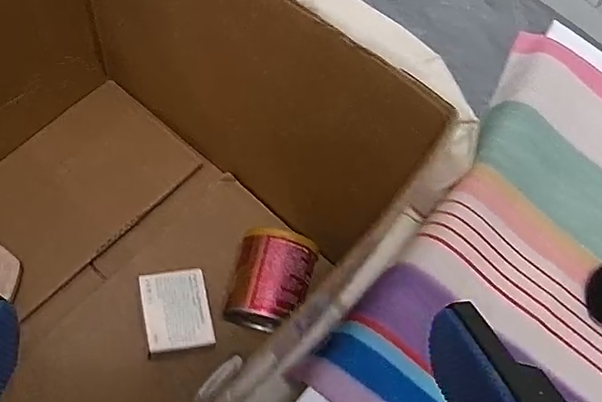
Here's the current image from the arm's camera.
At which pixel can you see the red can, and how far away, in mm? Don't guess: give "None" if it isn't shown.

275,278, 363 mm

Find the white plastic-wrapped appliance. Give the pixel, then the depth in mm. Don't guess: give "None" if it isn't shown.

None

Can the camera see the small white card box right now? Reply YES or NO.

YES

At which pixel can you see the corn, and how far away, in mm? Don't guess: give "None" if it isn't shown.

None

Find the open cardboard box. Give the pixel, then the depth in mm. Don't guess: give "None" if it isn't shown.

128,5, 399 mm

